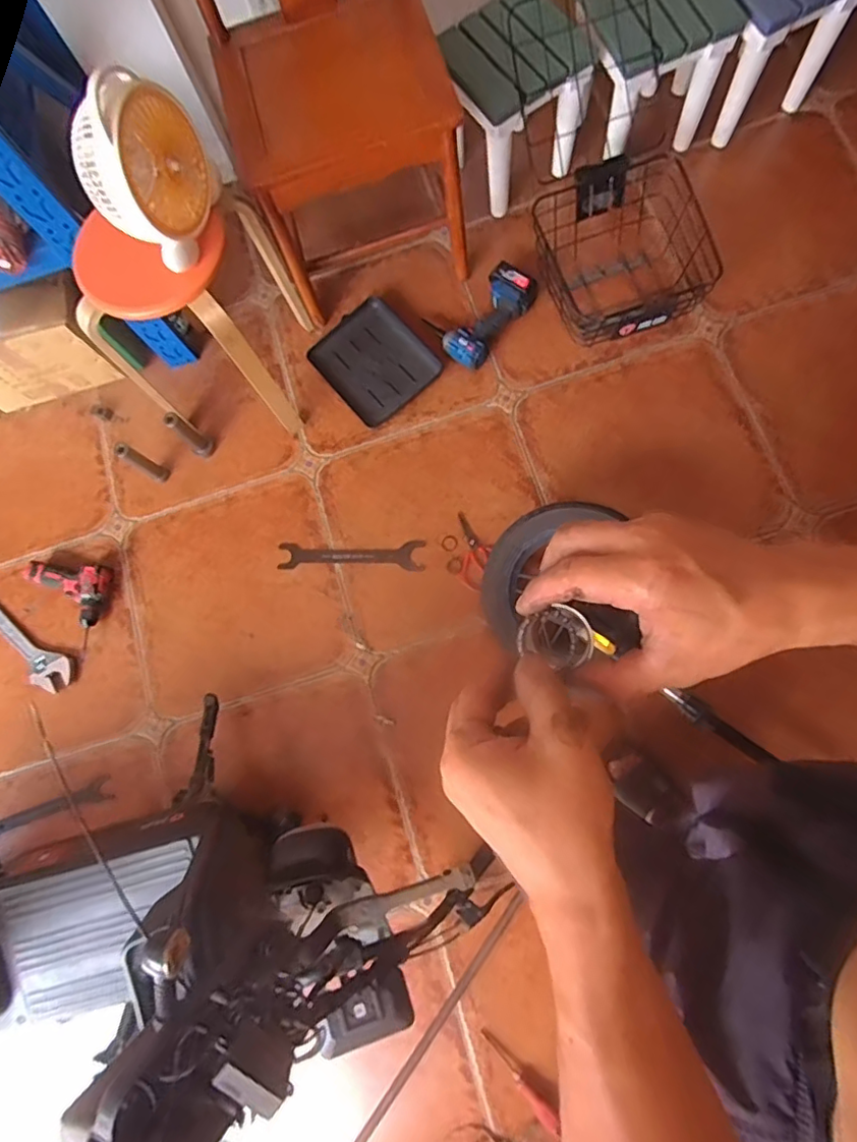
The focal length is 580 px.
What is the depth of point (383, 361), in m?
1.383
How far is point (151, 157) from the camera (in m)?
0.848
